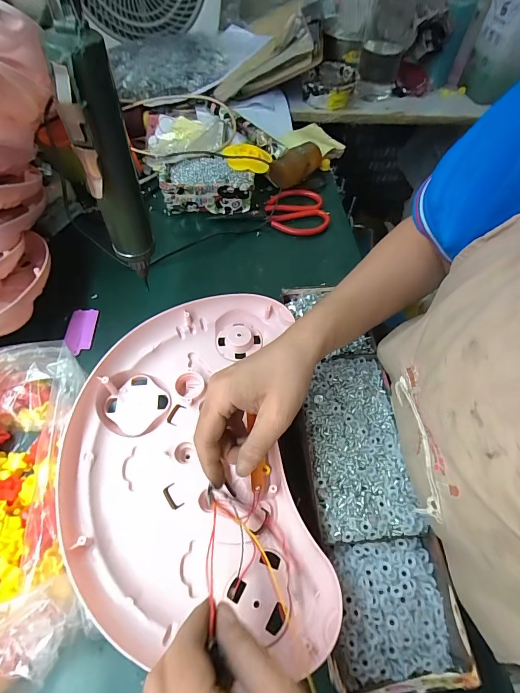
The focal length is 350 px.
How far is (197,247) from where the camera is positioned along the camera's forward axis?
548 mm

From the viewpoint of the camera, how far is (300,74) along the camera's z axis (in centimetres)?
67.3

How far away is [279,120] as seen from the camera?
72.0 cm

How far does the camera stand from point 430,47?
67.1 centimetres

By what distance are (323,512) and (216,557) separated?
0.10 m

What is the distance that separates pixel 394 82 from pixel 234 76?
0.35 meters

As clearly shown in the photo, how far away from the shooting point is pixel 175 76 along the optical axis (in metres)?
0.67

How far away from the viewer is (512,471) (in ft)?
0.62

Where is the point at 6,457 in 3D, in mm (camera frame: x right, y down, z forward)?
(-263, 115, 368)

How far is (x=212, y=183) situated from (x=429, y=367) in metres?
0.45

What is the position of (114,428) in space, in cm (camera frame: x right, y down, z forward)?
(-14.8, 8.3, 35.9)

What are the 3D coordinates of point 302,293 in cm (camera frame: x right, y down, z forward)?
(5.4, -6.7, 45.0)

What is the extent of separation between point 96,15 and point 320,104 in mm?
485

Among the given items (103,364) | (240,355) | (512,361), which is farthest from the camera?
(240,355)

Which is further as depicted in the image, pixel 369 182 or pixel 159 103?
pixel 369 182

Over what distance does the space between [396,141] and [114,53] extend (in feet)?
2.63

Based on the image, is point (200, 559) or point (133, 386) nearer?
point (200, 559)

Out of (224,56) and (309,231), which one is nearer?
(309,231)

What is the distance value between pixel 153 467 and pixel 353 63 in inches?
33.93

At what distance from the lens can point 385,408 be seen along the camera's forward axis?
14.88 inches

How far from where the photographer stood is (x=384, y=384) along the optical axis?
1.283ft

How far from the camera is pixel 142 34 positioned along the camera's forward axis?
741 millimetres

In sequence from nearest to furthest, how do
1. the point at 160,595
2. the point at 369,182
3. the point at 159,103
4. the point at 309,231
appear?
the point at 160,595 < the point at 309,231 < the point at 159,103 < the point at 369,182
